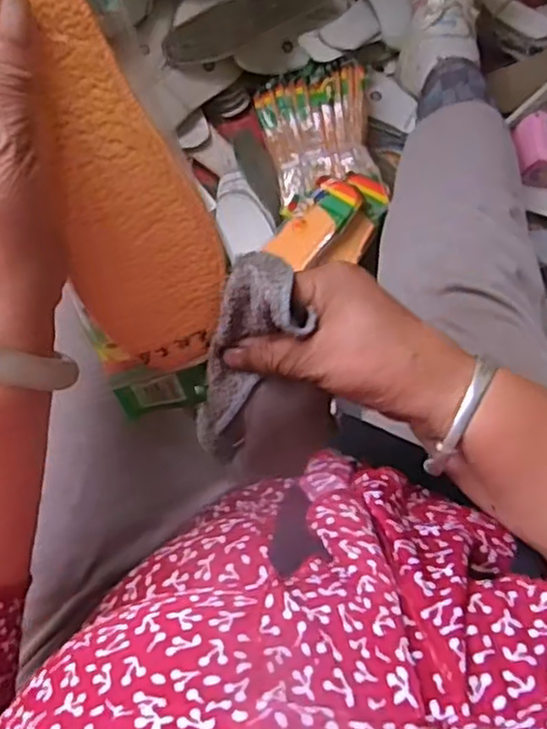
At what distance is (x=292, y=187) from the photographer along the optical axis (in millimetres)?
842

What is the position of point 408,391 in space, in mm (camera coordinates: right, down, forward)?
(62, 12, 327)

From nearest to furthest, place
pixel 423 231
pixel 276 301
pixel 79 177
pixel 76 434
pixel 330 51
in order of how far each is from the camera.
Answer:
1. pixel 79 177
2. pixel 276 301
3. pixel 76 434
4. pixel 423 231
5. pixel 330 51

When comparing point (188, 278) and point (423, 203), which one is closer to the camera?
point (188, 278)

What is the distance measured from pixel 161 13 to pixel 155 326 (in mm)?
670

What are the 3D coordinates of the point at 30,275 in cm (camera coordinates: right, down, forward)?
(-9.8, -3.6, 26.1)

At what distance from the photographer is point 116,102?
27.6 cm

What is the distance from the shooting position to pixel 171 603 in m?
0.263

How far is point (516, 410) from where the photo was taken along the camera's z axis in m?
0.329

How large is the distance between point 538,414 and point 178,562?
0.182 meters

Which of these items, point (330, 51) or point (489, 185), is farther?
point (330, 51)

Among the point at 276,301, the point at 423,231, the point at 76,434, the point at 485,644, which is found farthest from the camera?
the point at 423,231

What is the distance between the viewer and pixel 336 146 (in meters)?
0.840

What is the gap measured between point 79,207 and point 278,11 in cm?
69.5

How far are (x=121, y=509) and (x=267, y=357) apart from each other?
13.7 cm

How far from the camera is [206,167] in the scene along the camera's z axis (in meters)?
0.876

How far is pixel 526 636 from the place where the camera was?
23.9 cm

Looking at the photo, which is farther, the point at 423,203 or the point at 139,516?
the point at 423,203

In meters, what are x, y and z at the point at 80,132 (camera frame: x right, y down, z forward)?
(-0.082, -0.099, 0.277)

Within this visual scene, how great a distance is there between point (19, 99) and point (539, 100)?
31.15 inches

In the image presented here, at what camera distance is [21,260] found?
0.831 feet

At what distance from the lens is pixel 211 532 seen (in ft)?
1.093

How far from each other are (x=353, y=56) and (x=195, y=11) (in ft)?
0.681
